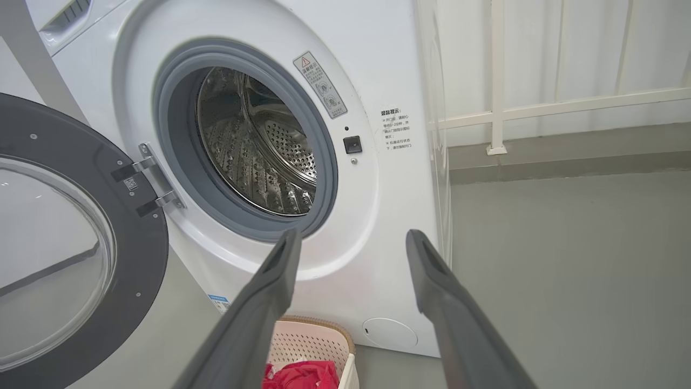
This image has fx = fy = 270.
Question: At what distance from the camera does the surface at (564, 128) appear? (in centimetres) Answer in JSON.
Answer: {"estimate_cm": 94.2}

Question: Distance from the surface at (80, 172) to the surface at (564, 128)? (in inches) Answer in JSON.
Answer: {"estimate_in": 52.8}

